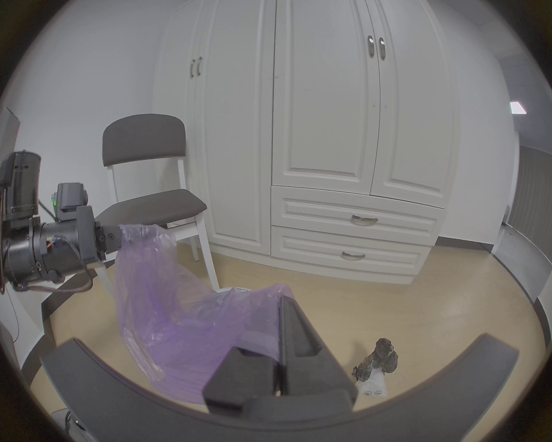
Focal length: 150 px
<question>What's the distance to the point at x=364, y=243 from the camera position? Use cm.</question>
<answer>Roughly 59.8 cm.</answer>
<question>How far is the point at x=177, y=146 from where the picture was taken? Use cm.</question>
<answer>The depth is 55.5 cm.</answer>
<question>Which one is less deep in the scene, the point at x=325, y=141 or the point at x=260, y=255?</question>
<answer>The point at x=325, y=141 is the nearer one.</answer>
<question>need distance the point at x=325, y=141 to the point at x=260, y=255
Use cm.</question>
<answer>Roughly 62.0 cm.</answer>
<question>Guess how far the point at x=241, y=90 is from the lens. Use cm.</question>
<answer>48.4 cm or so.</answer>
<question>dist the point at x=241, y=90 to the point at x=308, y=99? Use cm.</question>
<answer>I get 27.8 cm.</answer>
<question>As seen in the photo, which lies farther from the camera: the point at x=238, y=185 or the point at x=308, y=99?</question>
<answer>That would be the point at x=238, y=185.</answer>
